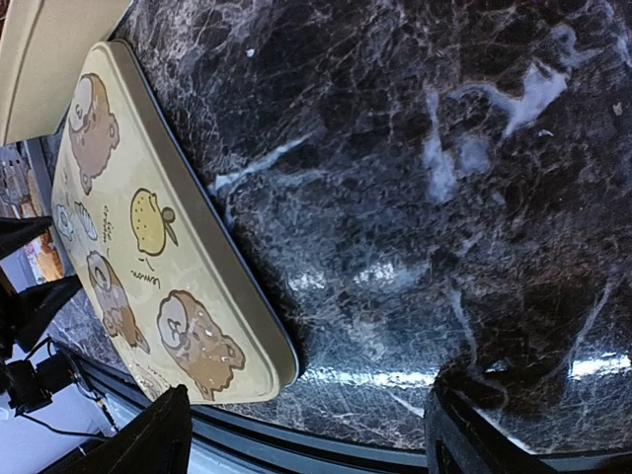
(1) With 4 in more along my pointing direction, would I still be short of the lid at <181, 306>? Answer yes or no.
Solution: no
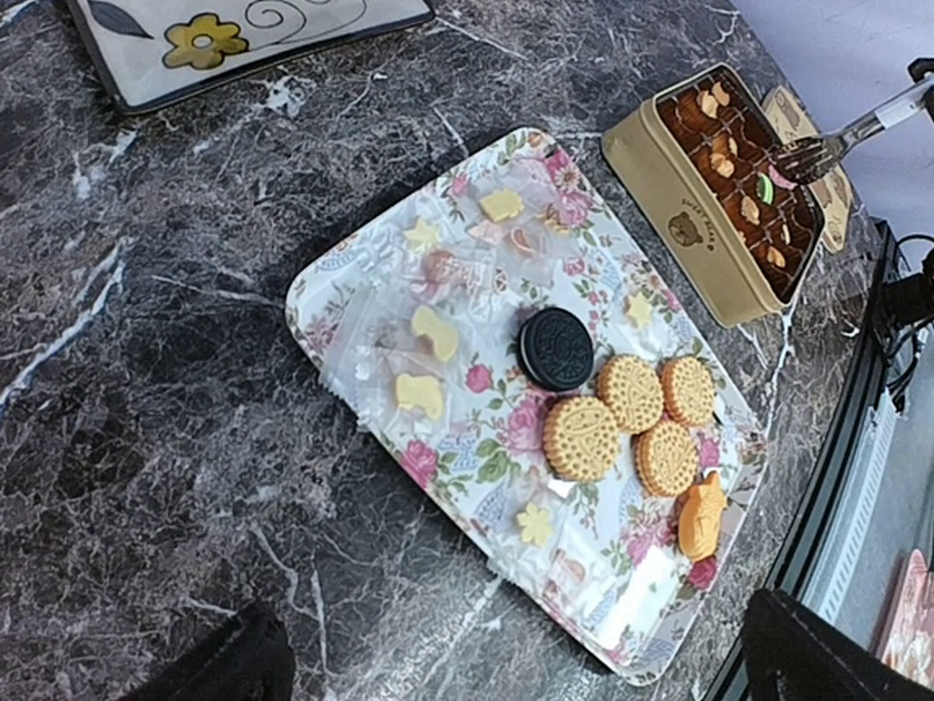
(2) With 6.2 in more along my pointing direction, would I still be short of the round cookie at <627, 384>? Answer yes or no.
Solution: yes
